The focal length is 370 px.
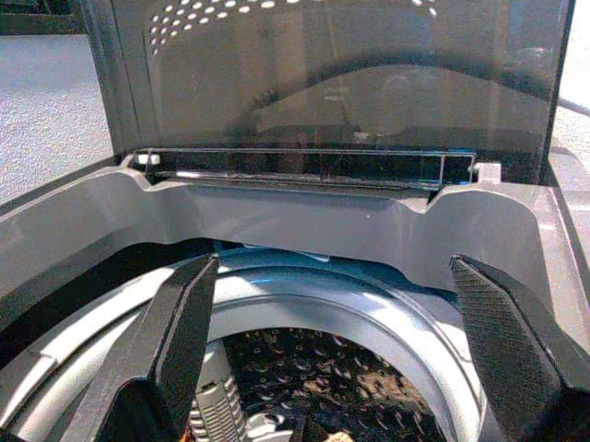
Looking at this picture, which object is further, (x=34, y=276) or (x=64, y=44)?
(x=64, y=44)

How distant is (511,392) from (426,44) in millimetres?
233

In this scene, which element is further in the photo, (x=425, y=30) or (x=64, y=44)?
(x=64, y=44)

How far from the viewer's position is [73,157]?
54.3cm

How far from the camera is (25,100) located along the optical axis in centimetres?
49.0

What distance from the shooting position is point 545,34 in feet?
0.713

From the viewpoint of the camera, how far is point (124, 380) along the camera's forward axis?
0.065m

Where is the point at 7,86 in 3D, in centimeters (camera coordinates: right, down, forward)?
(-37.0, -16.8, 47.5)

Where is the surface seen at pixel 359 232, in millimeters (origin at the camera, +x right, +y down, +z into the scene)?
(53, 13, 311)

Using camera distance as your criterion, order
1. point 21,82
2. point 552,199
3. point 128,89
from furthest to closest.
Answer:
point 21,82 → point 128,89 → point 552,199

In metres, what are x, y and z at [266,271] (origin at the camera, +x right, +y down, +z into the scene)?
(-0.034, 0.062, 0.427)

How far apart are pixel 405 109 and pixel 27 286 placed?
359mm

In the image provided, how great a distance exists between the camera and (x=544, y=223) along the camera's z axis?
18.3cm

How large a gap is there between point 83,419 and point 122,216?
1.215 feet

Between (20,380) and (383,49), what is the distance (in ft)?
1.357

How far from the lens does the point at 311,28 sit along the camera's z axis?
11.09 inches

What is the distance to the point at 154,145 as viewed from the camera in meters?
0.410

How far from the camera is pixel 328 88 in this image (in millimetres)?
295

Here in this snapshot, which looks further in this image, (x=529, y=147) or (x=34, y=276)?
(x=34, y=276)

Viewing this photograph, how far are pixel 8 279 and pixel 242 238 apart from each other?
20.8 centimetres

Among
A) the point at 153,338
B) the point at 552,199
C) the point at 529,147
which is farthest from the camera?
the point at 529,147

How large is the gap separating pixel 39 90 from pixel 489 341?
606 mm

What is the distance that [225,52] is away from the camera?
32.6 cm
